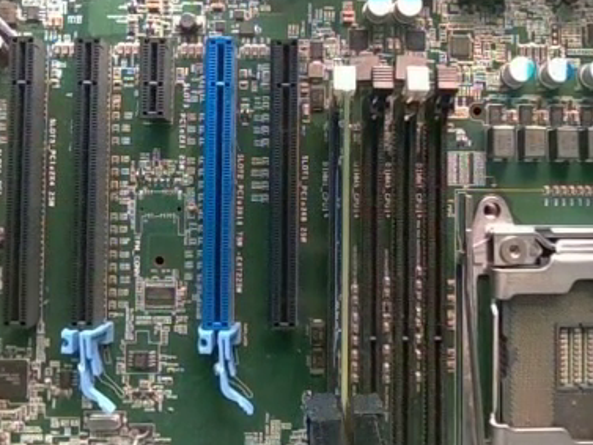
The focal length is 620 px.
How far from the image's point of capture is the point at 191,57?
0.202 metres

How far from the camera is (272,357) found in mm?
205

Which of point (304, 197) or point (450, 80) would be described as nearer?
point (450, 80)

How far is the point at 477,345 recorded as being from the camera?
0.665ft

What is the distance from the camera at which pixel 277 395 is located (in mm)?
205

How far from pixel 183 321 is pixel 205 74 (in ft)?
0.262

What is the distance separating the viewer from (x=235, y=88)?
20.2 cm

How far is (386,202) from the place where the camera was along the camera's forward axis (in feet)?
0.662

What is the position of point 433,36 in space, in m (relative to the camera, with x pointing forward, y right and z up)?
(0.202, 0.046, 0.062)

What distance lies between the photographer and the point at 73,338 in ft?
0.628

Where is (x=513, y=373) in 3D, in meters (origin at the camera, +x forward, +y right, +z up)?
(0.202, 0.070, -0.049)

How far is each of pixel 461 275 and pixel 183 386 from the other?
0.097 meters

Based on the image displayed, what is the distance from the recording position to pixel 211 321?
196mm

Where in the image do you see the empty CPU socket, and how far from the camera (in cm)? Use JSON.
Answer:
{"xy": [584, 343], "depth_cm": 20.2}

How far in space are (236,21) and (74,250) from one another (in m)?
0.092

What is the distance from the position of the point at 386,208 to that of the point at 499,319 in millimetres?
51
